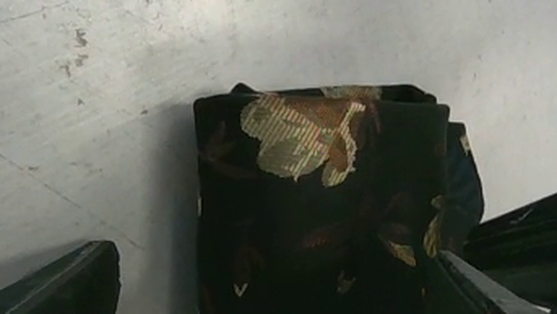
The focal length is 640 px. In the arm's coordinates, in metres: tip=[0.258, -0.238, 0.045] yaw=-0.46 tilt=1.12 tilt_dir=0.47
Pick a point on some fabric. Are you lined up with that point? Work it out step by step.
Fabric: pixel (335, 187)
Going straight down, the gripper lands at: (269, 261)
Error right in the image: about 0.008 m
Error up in the image: about 0.017 m
Image right, in the arm's axes = (cos(yaw), sin(yaw)) = (cos(-0.46), sin(-0.46)) = (0.896, -0.444)
Image up, in the arm's axes = (-sin(yaw), cos(yaw)) = (0.444, 0.896)
Move = error right * image right + error up * image up = 0.008 * (0.896, -0.444) + 0.017 * (0.444, 0.896) = (0.015, 0.012) m
New position = tip + move = (0.258, -0.238) + (0.015, 0.012) = (0.273, -0.226) m
Distance to move = sqrt(0.015^2 + 0.012^2) = 0.019 m
Lined up (within 0.02 m)? 0.019 < 0.02, so yes
